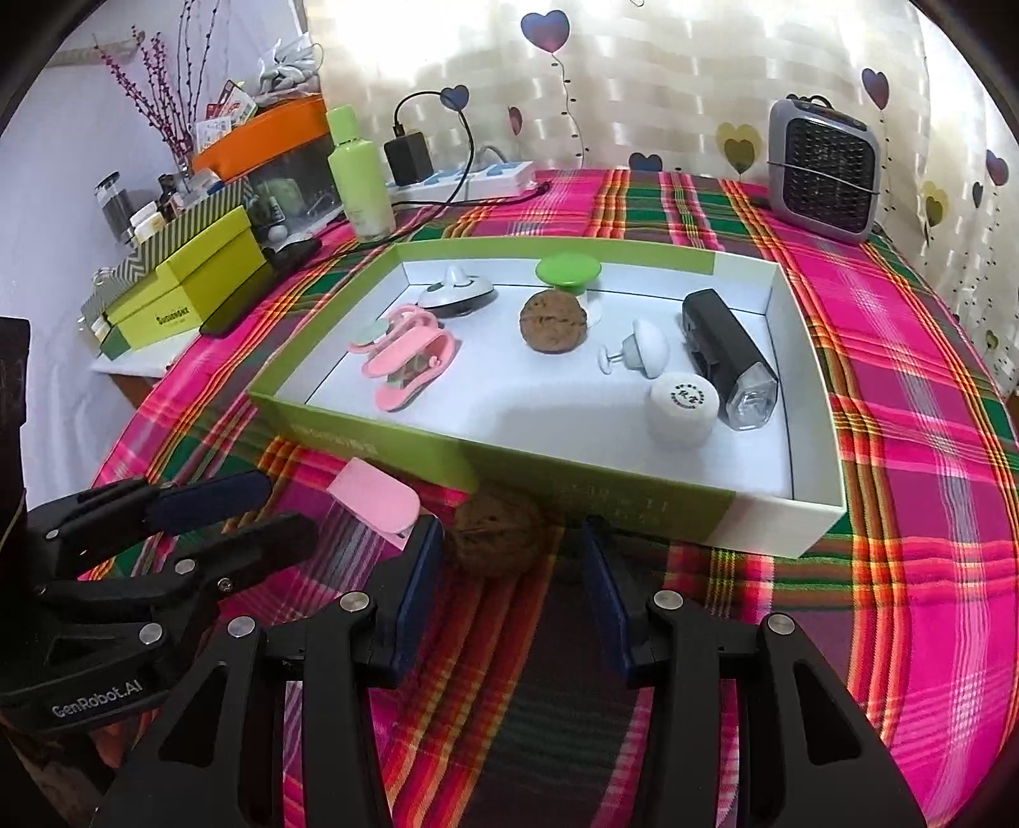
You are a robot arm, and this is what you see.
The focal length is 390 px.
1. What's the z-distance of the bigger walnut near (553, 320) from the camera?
approx. 0.170m
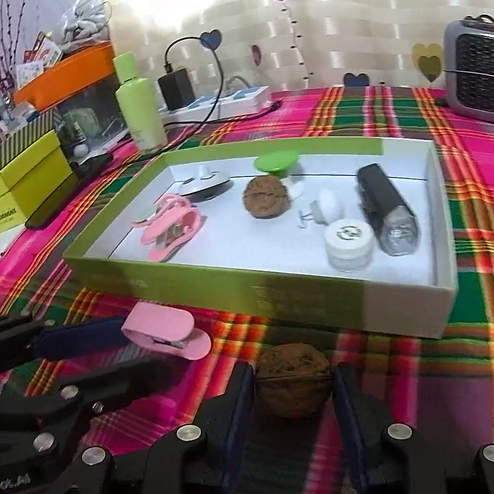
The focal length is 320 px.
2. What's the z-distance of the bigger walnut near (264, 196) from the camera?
approx. 0.203m
